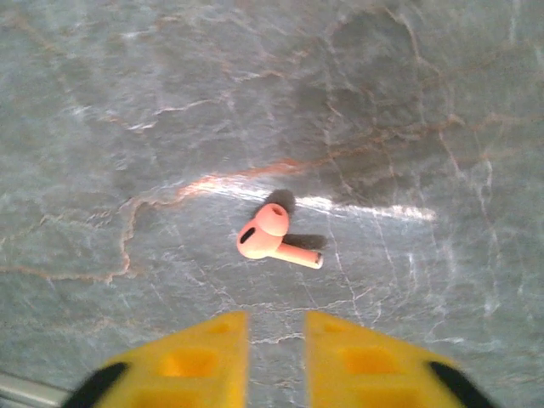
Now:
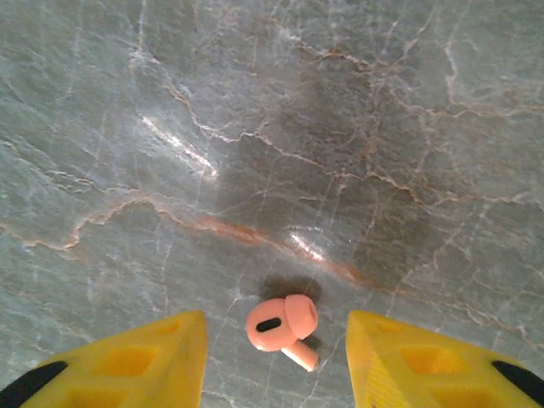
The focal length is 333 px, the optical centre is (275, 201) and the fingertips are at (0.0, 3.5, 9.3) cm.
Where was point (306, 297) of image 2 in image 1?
[271, 203]
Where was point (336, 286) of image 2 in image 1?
[288, 181]
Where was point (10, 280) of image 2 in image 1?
[117, 315]
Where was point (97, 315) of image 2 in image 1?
[175, 312]
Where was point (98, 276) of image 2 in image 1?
[155, 279]
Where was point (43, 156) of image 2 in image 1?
[80, 211]
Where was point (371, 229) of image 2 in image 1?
[273, 119]
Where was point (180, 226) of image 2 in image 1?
[170, 206]
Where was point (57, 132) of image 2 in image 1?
[75, 190]
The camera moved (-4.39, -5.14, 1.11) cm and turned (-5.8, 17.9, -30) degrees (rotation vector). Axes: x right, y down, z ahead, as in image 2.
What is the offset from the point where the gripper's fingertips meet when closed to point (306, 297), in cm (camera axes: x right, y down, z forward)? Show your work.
In image 1: (271, 203)
Lens distortion: small
Corrected for the turn = (271, 203) rotated by (5.8, -17.9, 30) degrees = (176, 139)
Parallax in y = 139 - 297 = -158 px
Pixels from centre = 139 - 201 = -62 px
Depth = (focal length * move down - pixels from centre * move ahead) / parallax = (333 * (-5.14) - (-62) * 1.11) / (-158) = (-1711.62 - (-68.82)) / (-158) = -1642.8 / (-158) = 10.4 cm
Right of the camera = (x - centre x) * depth / focal length = (306 - 275) * 10.4 / 333 = 1.0 cm
Down from the camera = (y - centre y) * depth / focal length = (297 - 201) * 10.4 / 333 = 3.0 cm
From the fingertips = (right, down, depth) - fingertips = (1.0, 3.0, 10.4) - (0.0, 3.5, 9.3) = (1.0, -0.5, 1.1) cm
If I closed now, would that point be between the fingertips? maybe
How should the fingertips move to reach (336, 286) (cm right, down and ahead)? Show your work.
In image 1: (288, 181)
Lens distortion: small
Corrected for the turn = (288, 181) rotated by (5.8, -17.9, 30) degrees = (204, 129)
Parallax in y = 129 - 286 = -157 px
Pixels from centre = 129 - 201 = -72 px
Depth = (focal length * move down - pixels from centre * move ahead) / parallax = (333 * (-5.14) - (-72) * 1.11) / (-157) = (-1711.62 - (-79.92)) / (-157) = -1631.7 / (-157) = 10.4 cm
Right of the camera = (x - centre x) * depth / focal length = (336 - 275) * 10.4 / 333 = 1.9 cm
Down from the camera = (y - centre y) * depth / focal length = (286 - 201) * 10.4 / 333 = 2.7 cm
From the fingertips = (right, down, depth) - fingertips = (1.9, 2.7, 10.4) - (0.0, 3.5, 9.3) = (1.9, -0.8, 1.1) cm
If I closed now, would that point be between the fingertips? maybe
